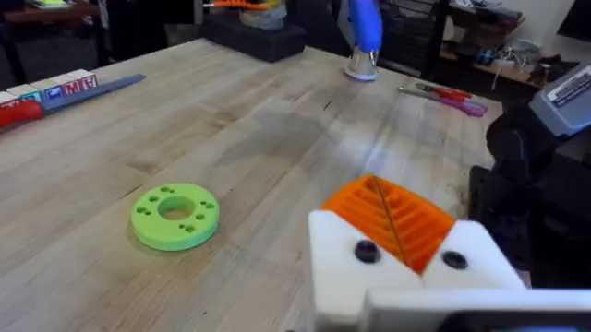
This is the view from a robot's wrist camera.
Which is closest to the camera between the spot at x=89, y=14 and the spot at x=444, y=128? Answer: The spot at x=444, y=128
quick check: the spot at x=74, y=53 or the spot at x=175, y=195 closer to cam? Answer: The spot at x=175, y=195
quick q: the spot at x=396, y=154 farther from cam than the spot at x=186, y=236? Answer yes or no. Answer: Yes
I want to know how far the spot at x=99, y=30 is from the camera. Answer: 249 cm
dist the spot at x=74, y=53 to the spot at x=396, y=154? Answer: 315 cm
